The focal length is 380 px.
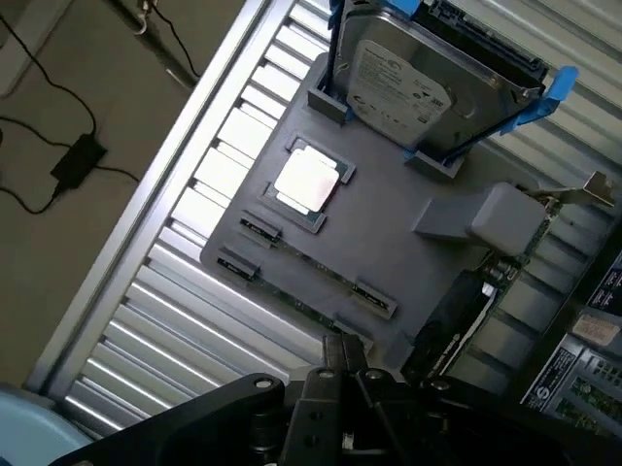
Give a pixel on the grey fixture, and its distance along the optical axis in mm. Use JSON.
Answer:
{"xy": [389, 243], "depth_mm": 321}

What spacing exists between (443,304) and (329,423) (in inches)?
9.08

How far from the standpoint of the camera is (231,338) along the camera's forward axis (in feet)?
1.11

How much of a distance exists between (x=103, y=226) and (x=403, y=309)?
115.7cm

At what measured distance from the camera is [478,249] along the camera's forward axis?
1.050 ft

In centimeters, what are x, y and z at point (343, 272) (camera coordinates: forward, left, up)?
(32.3, -2.8, -2.9)

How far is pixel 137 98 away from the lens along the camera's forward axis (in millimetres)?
1186

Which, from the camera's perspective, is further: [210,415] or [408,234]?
[408,234]

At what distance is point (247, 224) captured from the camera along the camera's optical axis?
305mm

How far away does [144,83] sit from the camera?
46.65 inches

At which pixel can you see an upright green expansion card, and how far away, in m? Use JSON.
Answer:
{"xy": [476, 301], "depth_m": 0.249}

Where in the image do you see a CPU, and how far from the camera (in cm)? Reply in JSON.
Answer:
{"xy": [309, 183], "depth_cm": 30.7}

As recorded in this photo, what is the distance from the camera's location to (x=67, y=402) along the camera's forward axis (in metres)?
0.34

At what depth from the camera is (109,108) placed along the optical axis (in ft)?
3.90

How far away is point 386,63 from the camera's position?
207 mm

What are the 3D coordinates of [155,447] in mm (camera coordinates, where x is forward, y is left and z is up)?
(76, 31, -42)

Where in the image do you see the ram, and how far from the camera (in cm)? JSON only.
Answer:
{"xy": [312, 264], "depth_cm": 32.3}

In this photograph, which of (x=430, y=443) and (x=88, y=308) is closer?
(x=430, y=443)

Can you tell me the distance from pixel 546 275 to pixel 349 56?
0.25m

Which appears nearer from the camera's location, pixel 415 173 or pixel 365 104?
pixel 365 104

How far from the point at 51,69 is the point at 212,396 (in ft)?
4.82
